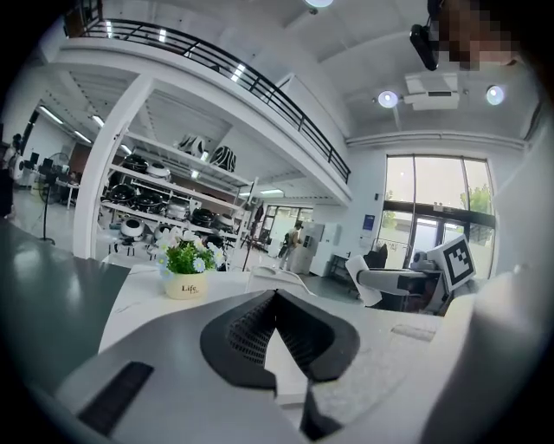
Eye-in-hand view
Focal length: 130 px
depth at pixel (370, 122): 3.46 metres
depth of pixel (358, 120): 3.60 metres
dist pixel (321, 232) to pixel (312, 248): 0.58 metres
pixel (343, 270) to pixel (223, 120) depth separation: 1.52 metres
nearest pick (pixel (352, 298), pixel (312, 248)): pixel (352, 298)
